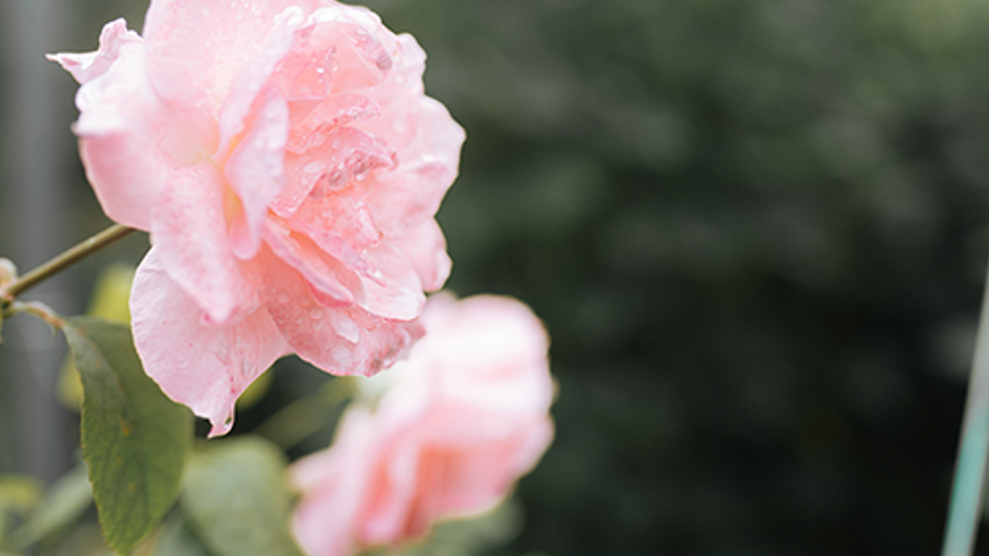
distance from the green leaf at <127, 434> to the curled petal at <198, 347>:
0.060 meters
